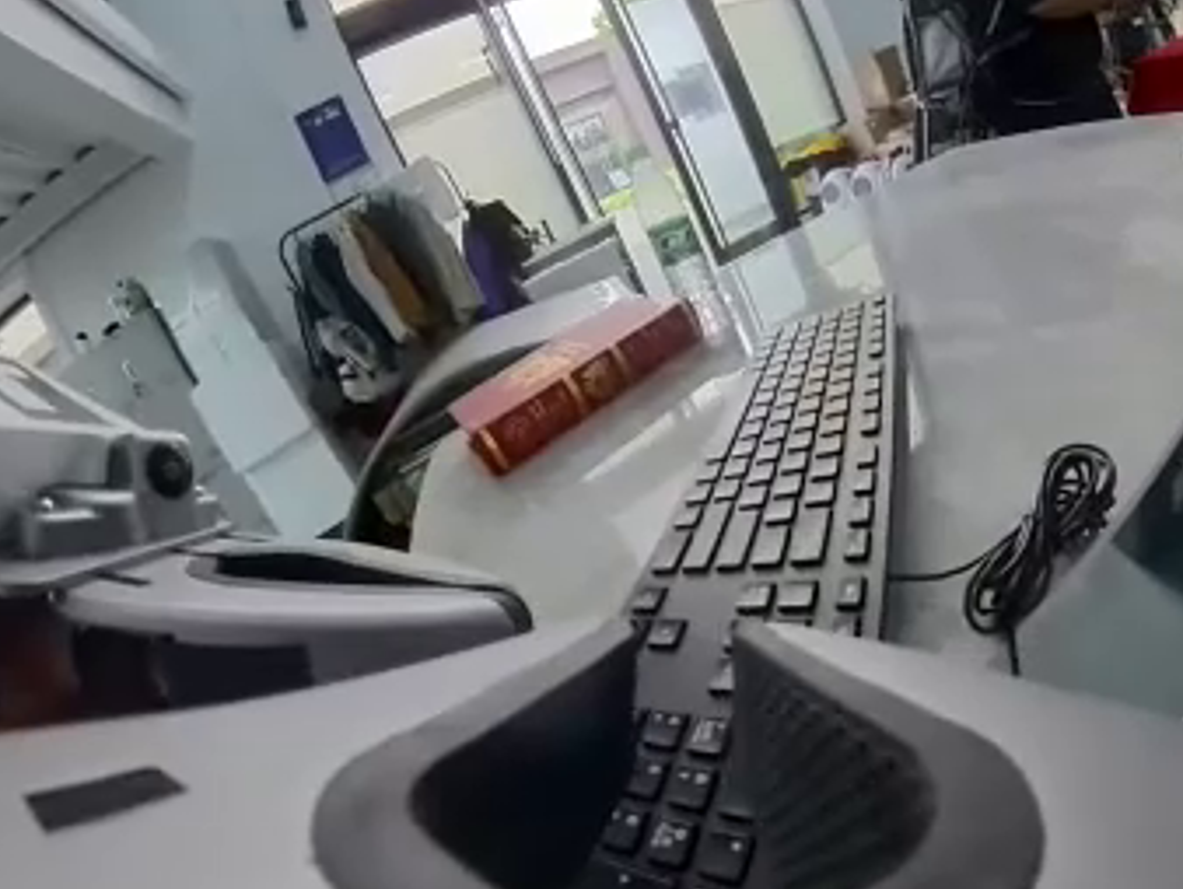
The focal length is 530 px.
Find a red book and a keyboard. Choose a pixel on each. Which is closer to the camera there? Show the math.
Red book: pixel (621, 344), depth: about 54.9 cm
Keyboard: pixel (778, 530), depth: about 24.0 cm
Depths: 24.0 < 54.9
Closer to the camera: keyboard
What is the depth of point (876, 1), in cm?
409.1
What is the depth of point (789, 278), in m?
0.673
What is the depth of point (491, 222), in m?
2.932
